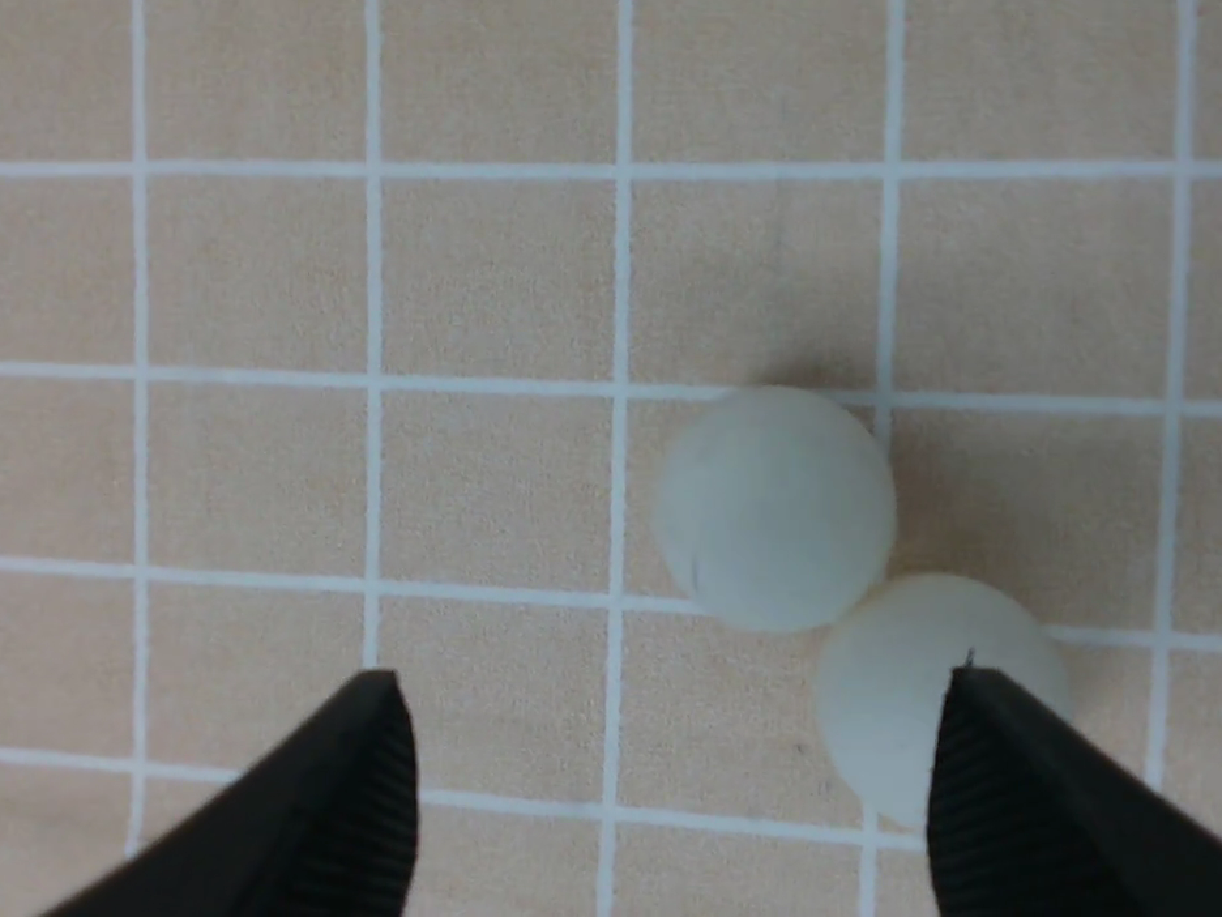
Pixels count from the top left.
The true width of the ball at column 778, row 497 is 38 millimetres.
